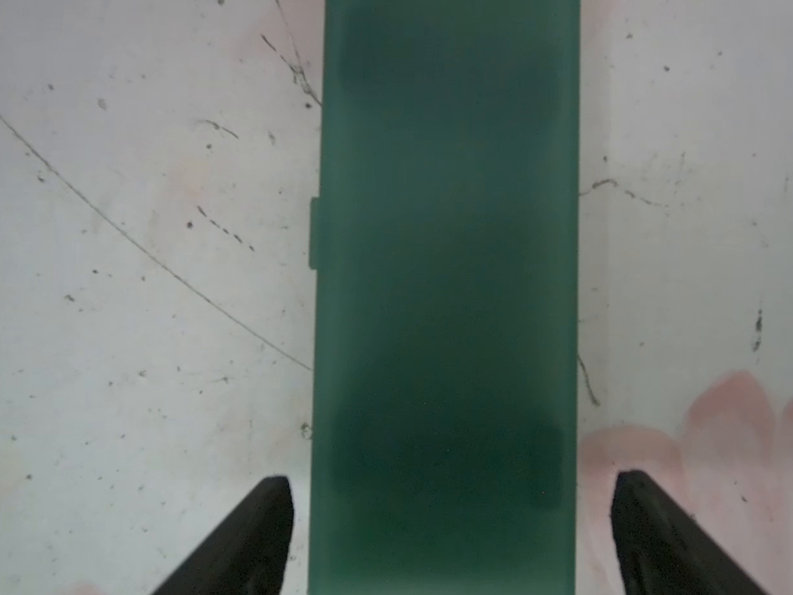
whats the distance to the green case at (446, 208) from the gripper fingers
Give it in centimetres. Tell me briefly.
6.3 centimeters.
